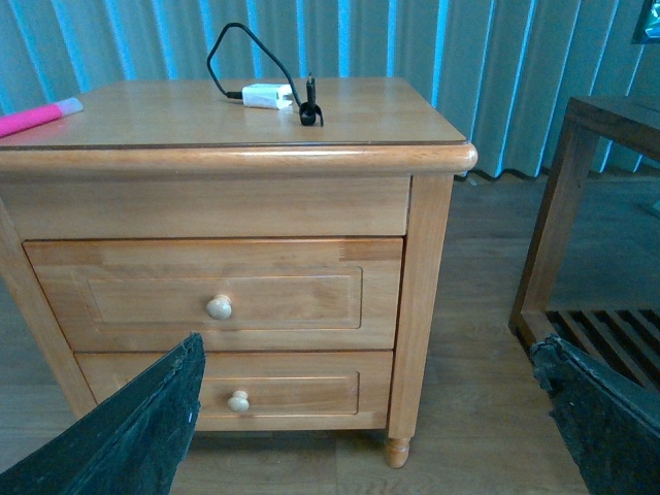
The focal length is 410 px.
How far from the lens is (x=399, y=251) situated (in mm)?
403

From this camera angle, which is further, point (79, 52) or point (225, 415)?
point (79, 52)

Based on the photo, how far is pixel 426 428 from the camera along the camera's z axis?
0.67 m

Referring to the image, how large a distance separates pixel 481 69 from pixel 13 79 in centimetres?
154.7

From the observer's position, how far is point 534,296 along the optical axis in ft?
2.63

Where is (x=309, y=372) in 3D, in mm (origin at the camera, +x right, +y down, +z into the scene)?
(-25, 145, 494)

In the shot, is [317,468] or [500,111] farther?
[500,111]

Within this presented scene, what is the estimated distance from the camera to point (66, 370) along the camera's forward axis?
19.24 inches

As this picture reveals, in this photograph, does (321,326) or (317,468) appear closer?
(321,326)

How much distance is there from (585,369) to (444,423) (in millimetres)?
665

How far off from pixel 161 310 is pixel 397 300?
254 millimetres

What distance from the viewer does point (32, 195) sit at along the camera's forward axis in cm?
37.0

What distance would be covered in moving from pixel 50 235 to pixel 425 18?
1.26m

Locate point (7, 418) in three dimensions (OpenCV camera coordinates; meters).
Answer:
(-0.557, 0.286, 0.702)

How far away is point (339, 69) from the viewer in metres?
1.35

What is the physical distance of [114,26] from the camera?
1265 millimetres

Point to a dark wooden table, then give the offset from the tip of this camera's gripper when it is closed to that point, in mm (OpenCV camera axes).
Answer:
[554,212], offset (376, -91, 600)

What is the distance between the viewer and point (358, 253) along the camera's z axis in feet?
1.33
